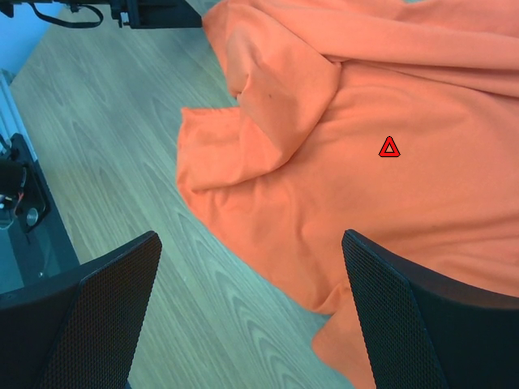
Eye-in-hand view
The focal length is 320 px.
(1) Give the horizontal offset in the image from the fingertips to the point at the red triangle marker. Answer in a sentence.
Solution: Relative to the jaws, the side-to-side position of the point at the red triangle marker is 12.8 centimeters right.
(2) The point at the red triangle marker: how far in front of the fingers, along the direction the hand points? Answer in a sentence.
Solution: Projected onto the approach axis, the distance from the fingertips to the point at the red triangle marker comes to 15.0 centimeters.
